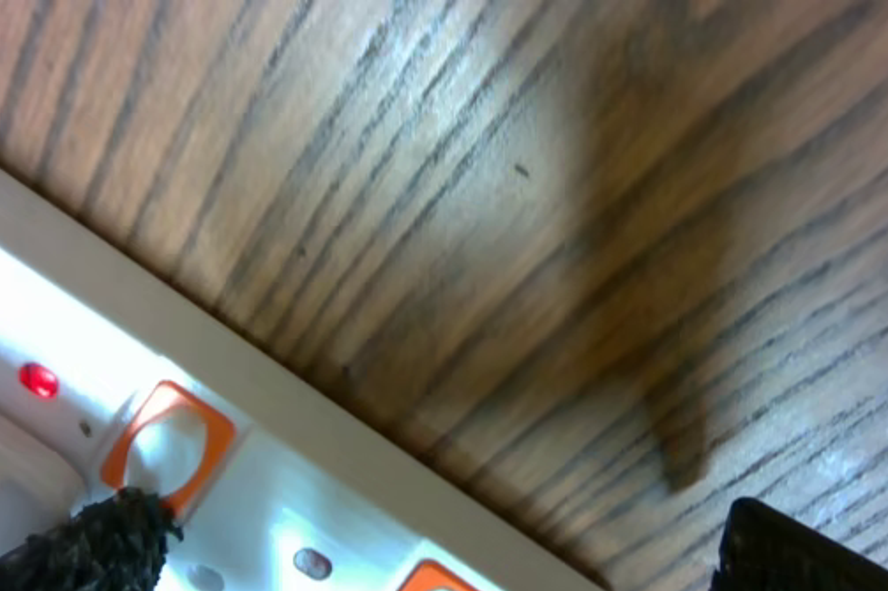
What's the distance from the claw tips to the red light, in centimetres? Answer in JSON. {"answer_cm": 7.0}
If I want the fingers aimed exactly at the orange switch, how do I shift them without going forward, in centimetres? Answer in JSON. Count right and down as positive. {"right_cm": -4.6, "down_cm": -1.3}
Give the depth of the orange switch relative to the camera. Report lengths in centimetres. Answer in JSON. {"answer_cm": 9.4}
